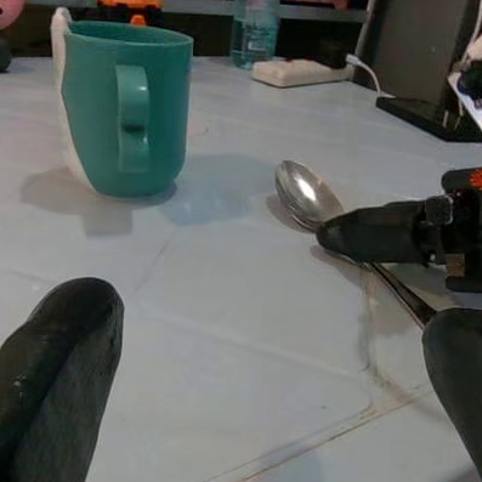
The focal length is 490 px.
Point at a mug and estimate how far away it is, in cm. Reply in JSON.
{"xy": [124, 107], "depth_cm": 26.1}
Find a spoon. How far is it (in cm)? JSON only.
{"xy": [305, 191], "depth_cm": 32.0}
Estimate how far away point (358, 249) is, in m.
0.272
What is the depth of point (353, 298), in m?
0.255
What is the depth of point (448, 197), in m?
0.227
